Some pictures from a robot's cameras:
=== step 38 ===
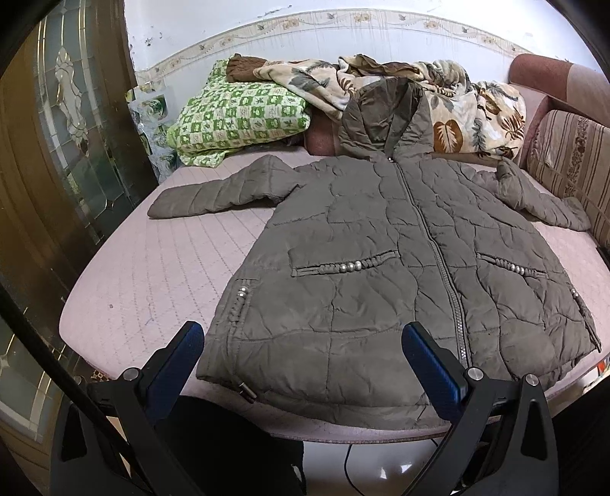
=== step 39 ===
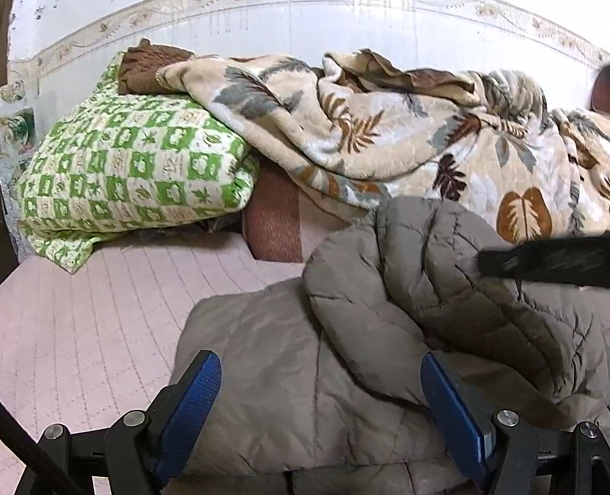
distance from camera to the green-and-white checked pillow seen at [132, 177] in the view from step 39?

Approximately 0.384 m.

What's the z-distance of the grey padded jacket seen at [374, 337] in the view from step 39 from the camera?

0.194 m.

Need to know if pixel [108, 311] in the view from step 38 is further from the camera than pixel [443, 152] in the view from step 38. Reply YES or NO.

NO.

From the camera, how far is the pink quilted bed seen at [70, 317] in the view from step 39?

Roughly 0.336 m.

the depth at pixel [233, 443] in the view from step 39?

The depth is 0.155 m.

